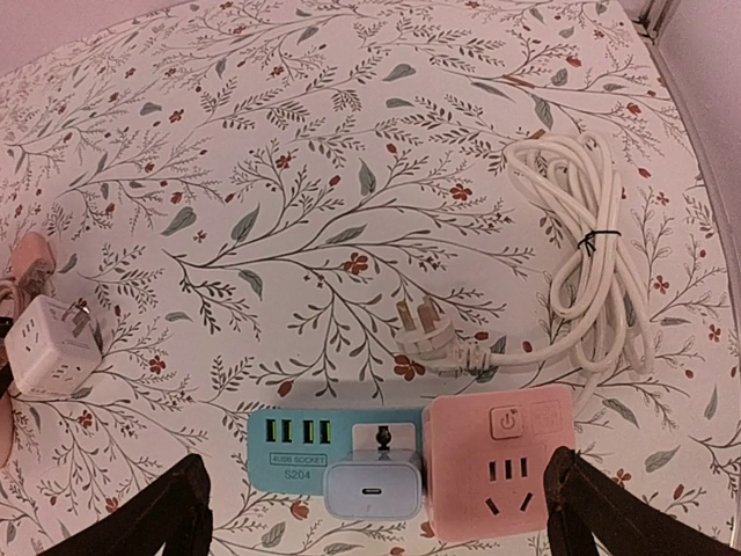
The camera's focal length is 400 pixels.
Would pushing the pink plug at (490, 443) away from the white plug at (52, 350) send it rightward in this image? Yes
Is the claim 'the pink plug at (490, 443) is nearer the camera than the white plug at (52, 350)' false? No
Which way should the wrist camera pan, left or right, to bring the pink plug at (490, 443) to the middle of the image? Right
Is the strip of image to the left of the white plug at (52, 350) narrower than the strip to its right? Yes
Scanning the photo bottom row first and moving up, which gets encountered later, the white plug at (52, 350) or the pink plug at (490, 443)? The white plug
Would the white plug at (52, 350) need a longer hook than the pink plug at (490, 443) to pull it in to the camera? Yes
